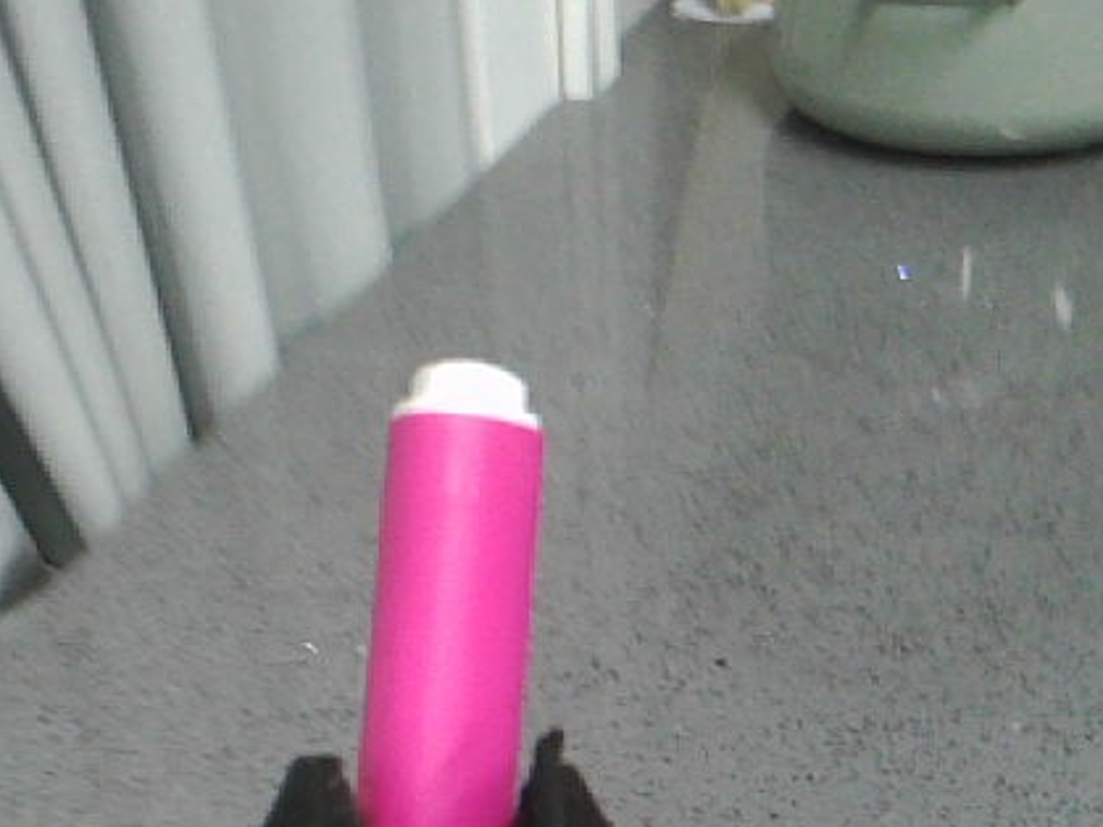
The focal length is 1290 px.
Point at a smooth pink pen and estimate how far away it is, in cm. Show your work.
Location: (464, 475)
Edges: (362, 762), (514, 775)
Span in the image = √((514 - 362)² + (775 - 762)²) = 153 px
Physical span ≈ 1.4 cm
Depth = focal length × physical span / span in the image = 1290 × 1.4 / 153 = 11.8 cm
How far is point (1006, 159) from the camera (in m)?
0.71
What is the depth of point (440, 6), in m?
0.71
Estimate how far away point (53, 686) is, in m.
0.46
